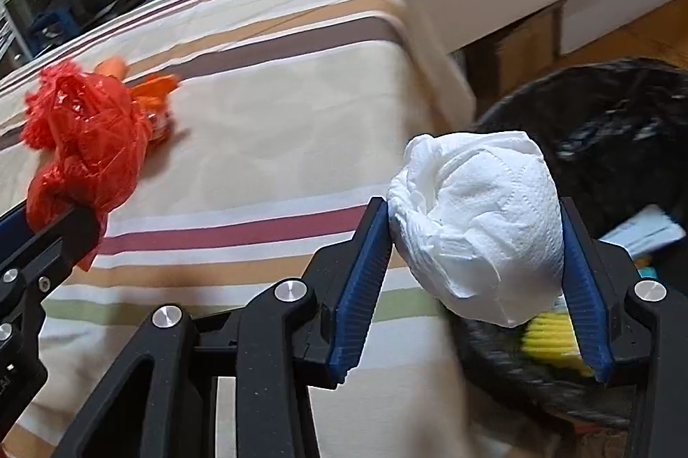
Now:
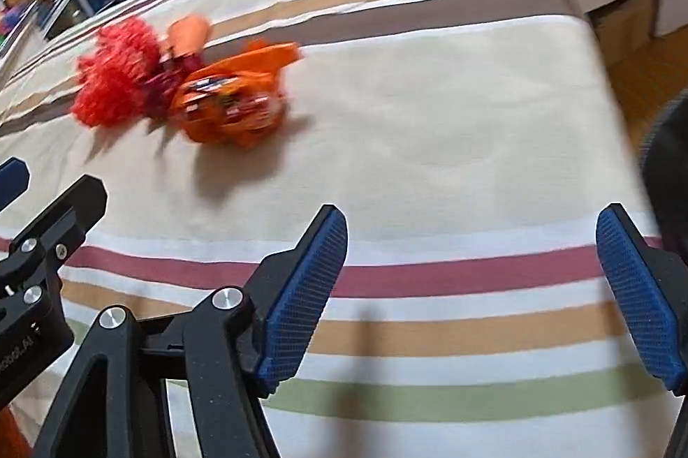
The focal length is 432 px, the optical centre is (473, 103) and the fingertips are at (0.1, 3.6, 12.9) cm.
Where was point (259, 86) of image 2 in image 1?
[150, 107]
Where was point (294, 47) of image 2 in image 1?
[176, 77]
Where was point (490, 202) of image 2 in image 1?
[295, 180]
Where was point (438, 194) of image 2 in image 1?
[263, 176]
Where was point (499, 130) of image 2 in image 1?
[311, 129]
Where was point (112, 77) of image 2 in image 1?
[52, 108]
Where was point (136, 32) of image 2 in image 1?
[70, 71]
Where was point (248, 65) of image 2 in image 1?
[144, 92]
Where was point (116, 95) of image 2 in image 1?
[55, 123]
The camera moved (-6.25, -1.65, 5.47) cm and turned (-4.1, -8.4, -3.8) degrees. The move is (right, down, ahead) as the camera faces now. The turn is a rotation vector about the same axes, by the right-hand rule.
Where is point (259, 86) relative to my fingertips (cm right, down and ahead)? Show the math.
Same point in image 1: (150, 107)
Lens distortion: too large to triangulate
Depth ≈ 15.9 cm
Right of the camera ≈ -8.6 cm
Down from the camera ≈ -0.7 cm
From the fingertips = (right, down, depth) - fingertips = (-8.6, -0.7, 15.9) - (0.1, 3.6, 12.9) = (-8.7, -4.3, 3.0) cm
Between the fingers? no
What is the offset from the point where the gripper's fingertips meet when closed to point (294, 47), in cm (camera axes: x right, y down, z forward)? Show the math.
Same point in image 1: (176, 77)
Lens distortion: too large to triangulate
Depth ≈ 17.4 cm
Right of the camera ≈ -7.7 cm
Down from the camera ≈ -2.4 cm
From the fingertips = (right, down, depth) - fingertips = (-7.7, -2.4, 17.4) - (0.1, 3.6, 12.9) = (-7.8, -6.0, 4.5) cm
Between the fingers? no
